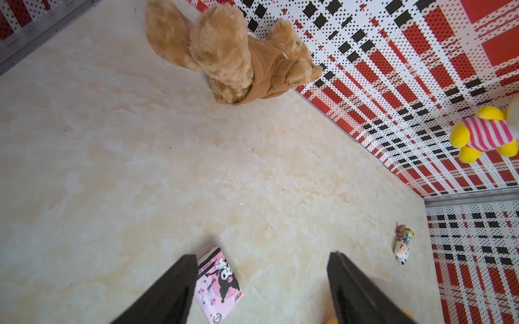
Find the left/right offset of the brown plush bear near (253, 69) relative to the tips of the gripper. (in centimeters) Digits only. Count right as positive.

-1.3

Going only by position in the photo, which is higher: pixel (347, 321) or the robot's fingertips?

the robot's fingertips

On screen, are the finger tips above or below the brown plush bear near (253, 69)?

below

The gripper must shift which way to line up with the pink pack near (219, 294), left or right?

left

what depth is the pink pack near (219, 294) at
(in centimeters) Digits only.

23.7

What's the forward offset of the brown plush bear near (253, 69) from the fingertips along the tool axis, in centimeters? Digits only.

24.6

